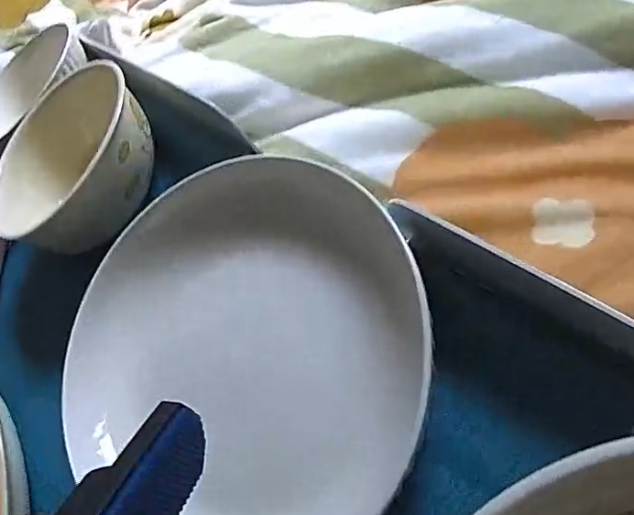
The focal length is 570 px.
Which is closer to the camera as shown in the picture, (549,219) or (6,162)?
(6,162)

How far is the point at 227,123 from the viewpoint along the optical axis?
0.277 meters

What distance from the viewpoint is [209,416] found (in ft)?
0.774

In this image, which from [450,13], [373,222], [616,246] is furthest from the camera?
[450,13]

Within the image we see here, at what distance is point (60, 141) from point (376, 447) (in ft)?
0.901

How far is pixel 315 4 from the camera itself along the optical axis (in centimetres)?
62.4

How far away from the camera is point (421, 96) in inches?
18.77

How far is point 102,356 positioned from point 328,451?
122 mm

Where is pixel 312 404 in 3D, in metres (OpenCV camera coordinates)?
(-0.003, 0.057, 0.216)

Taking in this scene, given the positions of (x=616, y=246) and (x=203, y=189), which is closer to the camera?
(x=203, y=189)

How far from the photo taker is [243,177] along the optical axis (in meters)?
0.245

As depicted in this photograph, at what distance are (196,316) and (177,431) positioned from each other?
15.7cm

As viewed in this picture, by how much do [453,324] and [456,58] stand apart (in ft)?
1.120

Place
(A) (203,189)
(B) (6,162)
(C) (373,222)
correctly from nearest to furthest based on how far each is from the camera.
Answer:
(C) (373,222), (A) (203,189), (B) (6,162)

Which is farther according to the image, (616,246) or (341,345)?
(616,246)

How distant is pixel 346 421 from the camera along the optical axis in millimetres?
206

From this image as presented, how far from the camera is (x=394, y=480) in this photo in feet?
0.540

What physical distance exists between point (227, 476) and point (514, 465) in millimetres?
116

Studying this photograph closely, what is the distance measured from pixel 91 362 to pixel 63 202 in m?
0.077

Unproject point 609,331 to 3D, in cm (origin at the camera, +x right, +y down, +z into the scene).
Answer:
(9.1, 2.4, 16.0)

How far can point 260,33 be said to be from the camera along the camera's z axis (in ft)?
2.074

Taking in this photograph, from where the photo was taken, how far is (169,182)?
12.20 inches

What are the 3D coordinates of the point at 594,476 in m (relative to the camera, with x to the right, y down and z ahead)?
(0.076, 0.064, 0.138)
